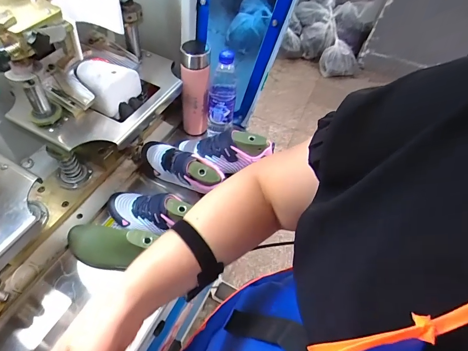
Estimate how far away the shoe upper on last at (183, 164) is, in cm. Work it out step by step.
Edge pixels: (141, 151), (223, 180)
True size ~ 19.4 cm
Apparent size = sqrt((223 - 141)**2 + (180 - 151)**2) = 87 px
Focal length ~ 300 px
Distance from the camera = focal length * true size / apparent size = 300 * 19.4 / 87 = 66.9 cm
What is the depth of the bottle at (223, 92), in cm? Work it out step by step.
Edge pixels: (226, 49), (219, 133)
True size ~ 19.8 cm
Apparent size = sqrt((226 - 219)**2 + (133 - 49)**2) = 84 px
Distance from the camera = focal length * true size / apparent size = 300 * 19.8 / 84 = 70.7 cm
